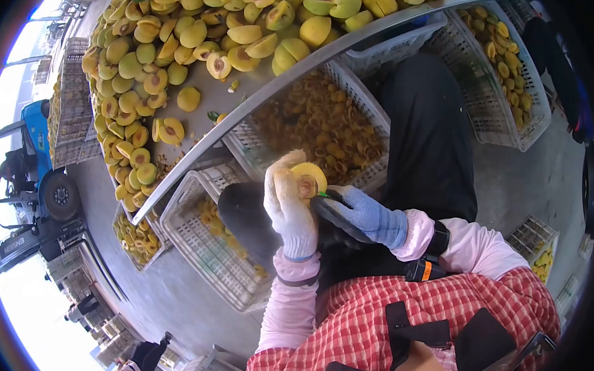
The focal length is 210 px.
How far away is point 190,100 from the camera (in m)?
0.36

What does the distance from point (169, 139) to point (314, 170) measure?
333mm

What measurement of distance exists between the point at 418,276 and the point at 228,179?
63.0 centimetres

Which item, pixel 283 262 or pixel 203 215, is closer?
pixel 283 262

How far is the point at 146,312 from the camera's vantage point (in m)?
1.56

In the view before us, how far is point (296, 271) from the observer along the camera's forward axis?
273mm

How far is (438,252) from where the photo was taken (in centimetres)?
23.6

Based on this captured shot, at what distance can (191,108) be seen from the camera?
0.38 m

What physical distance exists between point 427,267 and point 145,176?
1.977 feet

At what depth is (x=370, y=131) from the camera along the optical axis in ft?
2.06

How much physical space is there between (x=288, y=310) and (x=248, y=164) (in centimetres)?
37.5

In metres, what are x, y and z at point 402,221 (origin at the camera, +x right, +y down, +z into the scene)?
(0.141, 0.047, 0.245)

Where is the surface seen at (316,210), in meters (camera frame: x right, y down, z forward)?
(0.025, 0.031, 0.252)

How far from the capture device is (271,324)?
0.29 m

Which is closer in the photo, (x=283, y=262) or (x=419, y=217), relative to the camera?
(x=419, y=217)

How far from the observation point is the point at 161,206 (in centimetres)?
77.2

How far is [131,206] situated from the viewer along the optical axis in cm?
44.8

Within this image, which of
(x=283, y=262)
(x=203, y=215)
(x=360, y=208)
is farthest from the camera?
(x=203, y=215)

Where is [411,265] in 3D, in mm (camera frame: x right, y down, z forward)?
(163, 112, 240)

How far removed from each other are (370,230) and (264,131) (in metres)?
0.58

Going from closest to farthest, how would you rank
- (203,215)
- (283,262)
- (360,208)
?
1. (360,208)
2. (283,262)
3. (203,215)

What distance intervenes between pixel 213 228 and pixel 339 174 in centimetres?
60.0
